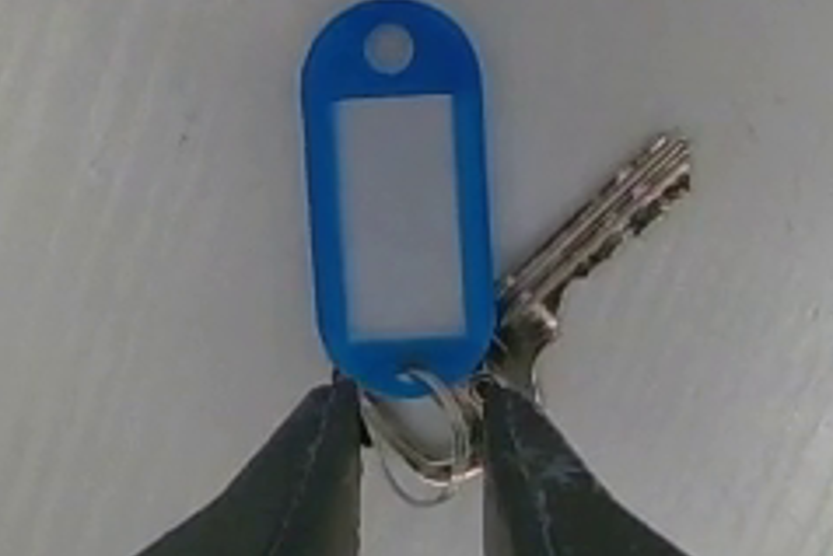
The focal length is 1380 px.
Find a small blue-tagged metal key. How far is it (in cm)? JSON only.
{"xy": [390, 85], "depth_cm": 16.4}
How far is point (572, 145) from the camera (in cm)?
16.9
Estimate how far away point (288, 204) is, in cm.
17.4
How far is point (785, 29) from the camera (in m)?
0.16
